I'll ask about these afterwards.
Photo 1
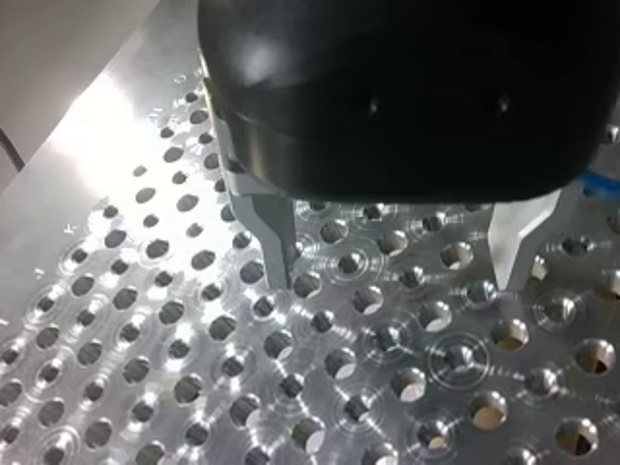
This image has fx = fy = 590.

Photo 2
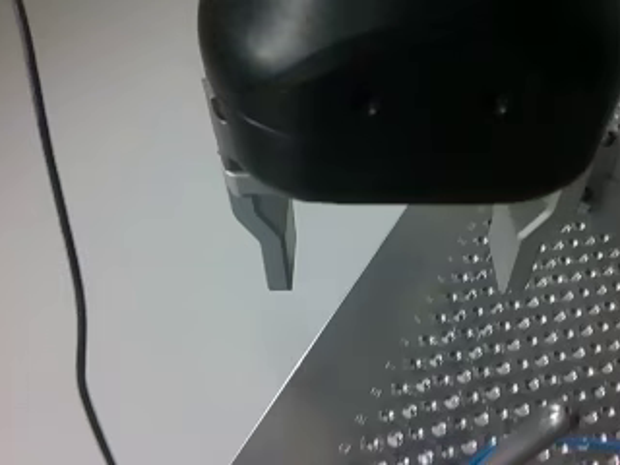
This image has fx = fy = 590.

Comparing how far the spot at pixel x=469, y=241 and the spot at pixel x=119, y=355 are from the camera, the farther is the spot at pixel x=469, y=241.
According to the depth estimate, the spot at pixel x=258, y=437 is 13 inches from the camera.
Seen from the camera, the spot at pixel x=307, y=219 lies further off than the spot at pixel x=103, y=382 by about 4 inches.
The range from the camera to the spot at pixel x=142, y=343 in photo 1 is 7 inches.
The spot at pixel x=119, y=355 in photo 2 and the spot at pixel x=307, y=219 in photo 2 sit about 6 inches from each other.
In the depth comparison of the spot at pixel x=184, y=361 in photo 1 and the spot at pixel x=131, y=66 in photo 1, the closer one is the spot at pixel x=184, y=361 in photo 1.
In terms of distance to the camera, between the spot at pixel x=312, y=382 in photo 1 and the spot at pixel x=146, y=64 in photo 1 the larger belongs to the spot at pixel x=146, y=64 in photo 1.
